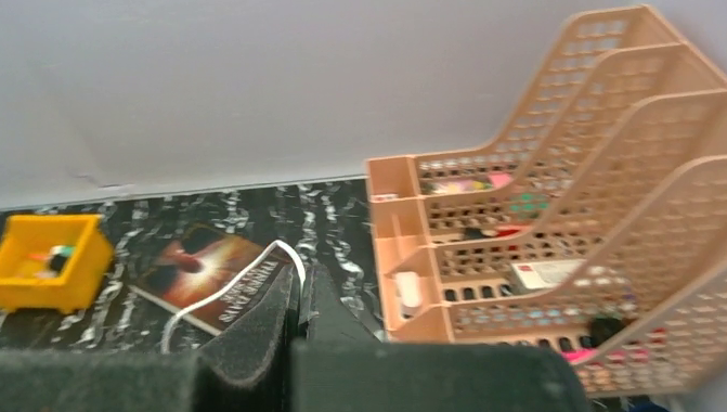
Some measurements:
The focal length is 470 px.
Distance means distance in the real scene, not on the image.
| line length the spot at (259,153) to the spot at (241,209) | 0.097 m |
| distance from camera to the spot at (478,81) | 0.700 m |
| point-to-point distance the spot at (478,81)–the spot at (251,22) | 0.330 m |
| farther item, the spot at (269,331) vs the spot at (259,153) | the spot at (259,153) |
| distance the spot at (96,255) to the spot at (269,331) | 0.669 m |
